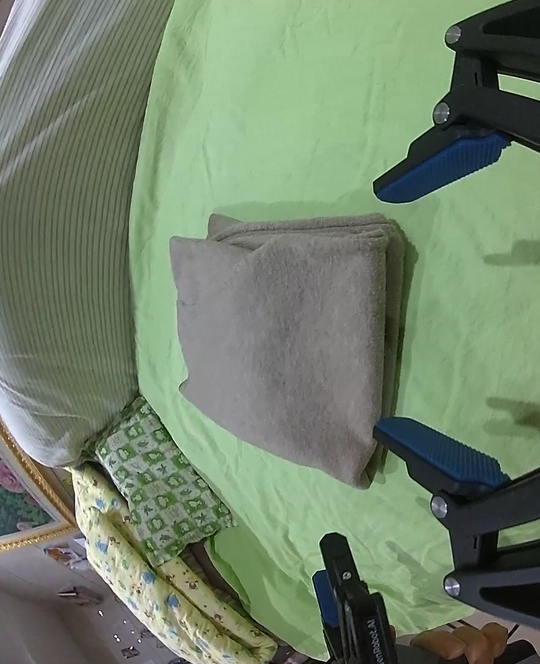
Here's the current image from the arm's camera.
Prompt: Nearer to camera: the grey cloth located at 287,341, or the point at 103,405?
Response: grey cloth located at 287,341

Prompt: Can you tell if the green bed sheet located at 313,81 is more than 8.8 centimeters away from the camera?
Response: yes

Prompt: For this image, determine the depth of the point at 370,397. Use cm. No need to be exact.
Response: 22

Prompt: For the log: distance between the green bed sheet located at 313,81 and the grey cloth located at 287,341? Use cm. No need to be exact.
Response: 23

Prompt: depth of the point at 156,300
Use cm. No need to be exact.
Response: 47

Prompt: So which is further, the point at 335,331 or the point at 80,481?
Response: point at 80,481

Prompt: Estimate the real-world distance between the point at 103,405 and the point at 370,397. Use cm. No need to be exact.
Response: 57

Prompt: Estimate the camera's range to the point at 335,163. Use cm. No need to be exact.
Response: 22

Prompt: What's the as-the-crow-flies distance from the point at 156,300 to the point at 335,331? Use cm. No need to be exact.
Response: 34

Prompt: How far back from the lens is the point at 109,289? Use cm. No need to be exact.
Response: 48

